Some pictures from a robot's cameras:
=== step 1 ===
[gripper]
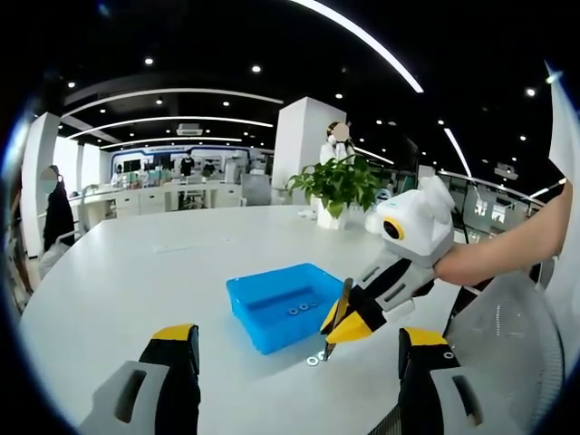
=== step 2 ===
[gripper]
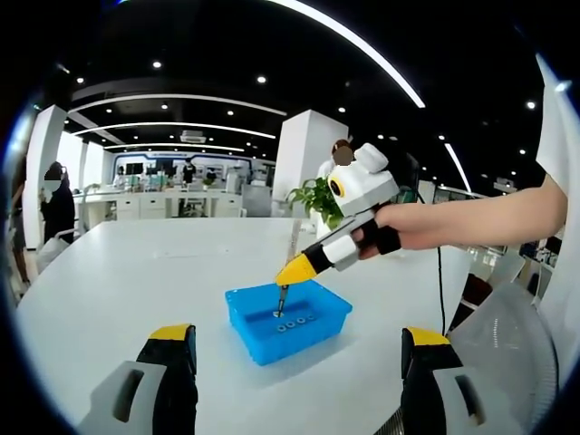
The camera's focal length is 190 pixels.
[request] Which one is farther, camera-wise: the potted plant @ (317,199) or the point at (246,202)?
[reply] The point at (246,202) is further.
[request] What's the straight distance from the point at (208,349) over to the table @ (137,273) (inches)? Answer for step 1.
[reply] They're about 11.4 in apart.
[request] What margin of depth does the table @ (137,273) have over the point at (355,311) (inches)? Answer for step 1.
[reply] My estimate is 5.4 in.
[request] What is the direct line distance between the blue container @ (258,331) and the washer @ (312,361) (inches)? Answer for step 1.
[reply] Somewhere around 3.3 in.
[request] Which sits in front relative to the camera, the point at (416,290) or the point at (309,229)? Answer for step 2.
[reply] The point at (416,290) is in front.
